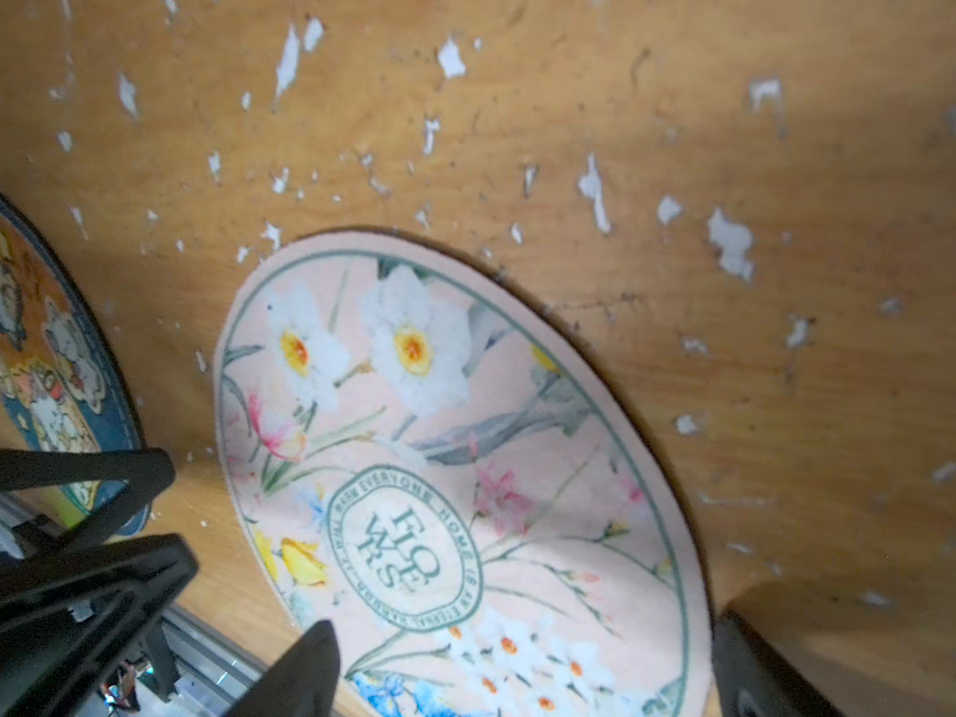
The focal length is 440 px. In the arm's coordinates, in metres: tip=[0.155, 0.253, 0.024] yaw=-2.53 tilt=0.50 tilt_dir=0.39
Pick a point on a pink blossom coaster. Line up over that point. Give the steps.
Pink blossom coaster: pixel (458, 510)
Spot straight below the gripper: (548, 581)
Error right in the picture ≈ -0.026 m
Error up in the picture ≈ 0.011 m
Picture right, in the arm's axes = (cos(yaw), sin(yaw)) = (cos(-2.53), sin(-2.53)) = (-0.819, -0.574)
Picture up, in the arm's axes = (-sin(yaw), cos(yaw)) = (0.574, -0.819)
Move = error right × picture right + error up × picture up = -0.026 × (-0.819, -0.574) + 0.011 × (0.574, -0.819) = (0.028, 0.006) m
Goal = tip + move = (0.155, 0.253) + (0.028, 0.006) = (0.183, 0.259) m
Length of the move = √(0.028² + 0.006²) = 0.029 m
Lined up before moving (within 0.02 m)? 0.029 ≥ 0.02, so no
